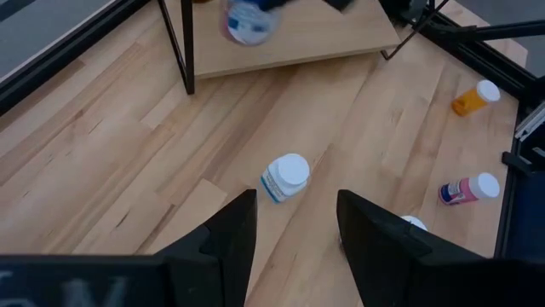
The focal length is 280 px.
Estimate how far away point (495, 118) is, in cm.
57.7
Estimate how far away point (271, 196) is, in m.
0.40
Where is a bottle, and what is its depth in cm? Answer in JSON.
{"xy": [284, 177], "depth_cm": 32.5}
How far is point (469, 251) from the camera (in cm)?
6.2
